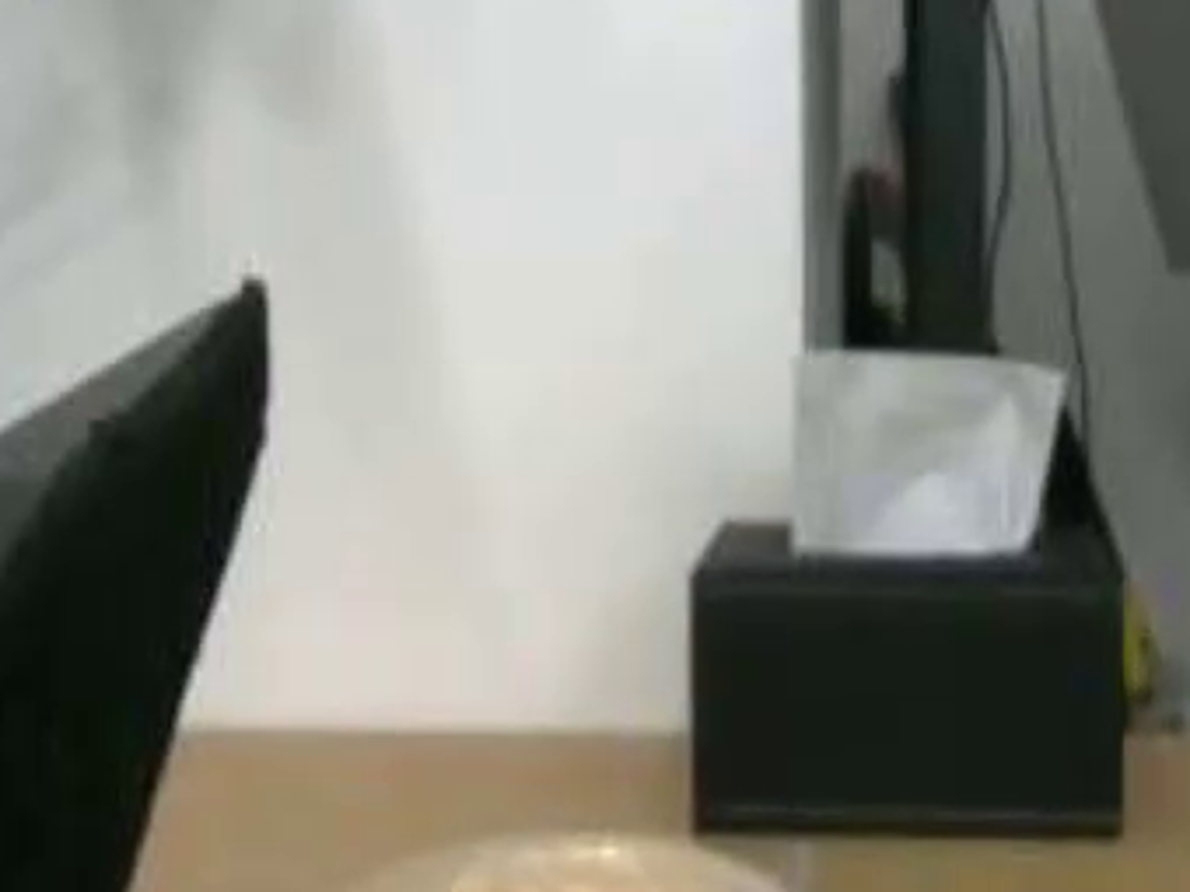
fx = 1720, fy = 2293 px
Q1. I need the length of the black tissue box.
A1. 19.3cm

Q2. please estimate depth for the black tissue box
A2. 77.9cm

